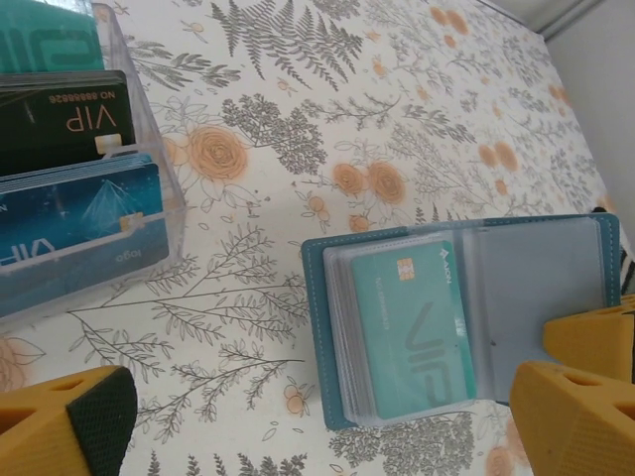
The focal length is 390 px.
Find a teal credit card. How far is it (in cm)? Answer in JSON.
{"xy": [407, 287], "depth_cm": 19.8}
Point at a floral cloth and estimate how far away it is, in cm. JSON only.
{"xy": [316, 118], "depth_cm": 31.7}
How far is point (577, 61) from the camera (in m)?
0.69
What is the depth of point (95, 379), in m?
0.08
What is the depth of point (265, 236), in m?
0.26
